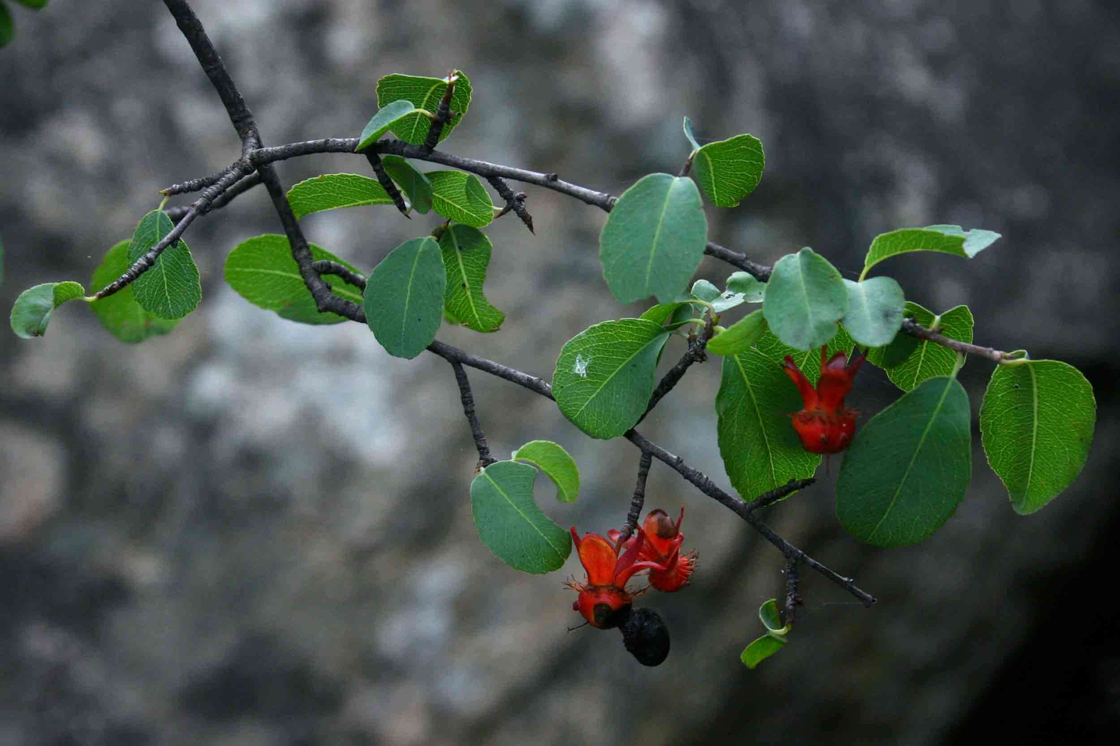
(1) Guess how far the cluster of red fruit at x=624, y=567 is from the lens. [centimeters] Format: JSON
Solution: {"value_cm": 22.8}
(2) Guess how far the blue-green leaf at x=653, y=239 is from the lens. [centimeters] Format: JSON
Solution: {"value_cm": 19.3}
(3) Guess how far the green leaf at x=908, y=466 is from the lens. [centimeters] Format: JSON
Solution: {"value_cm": 19.9}
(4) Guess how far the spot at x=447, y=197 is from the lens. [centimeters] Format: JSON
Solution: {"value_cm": 23.1}
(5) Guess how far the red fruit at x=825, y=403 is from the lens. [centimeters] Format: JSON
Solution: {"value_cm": 20.7}
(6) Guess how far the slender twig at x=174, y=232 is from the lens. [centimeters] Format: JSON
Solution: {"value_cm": 21.5}
